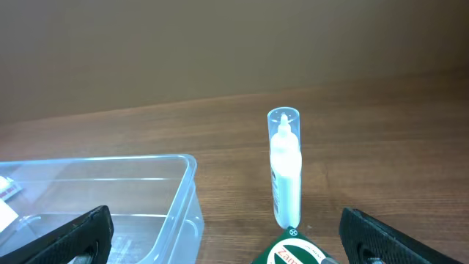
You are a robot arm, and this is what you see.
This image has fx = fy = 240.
Q1. Which direction along the image's vertical axis must the gripper shift to point at the dark green box seen at (294,252)?
[1] down [2] up
A1. 1

Q2. Is the target, the dark green box seen at (294,252), left or right of where the fingers are?
[1] left [2] right
A2. 2

Q3. Compute the distance along the gripper's forward axis from the finger tips to the dark green box seen at (294,252).
[1] 0.9 inches [2] 1.7 inches [3] 0.4 inches [4] 3.2 inches
A3. 4

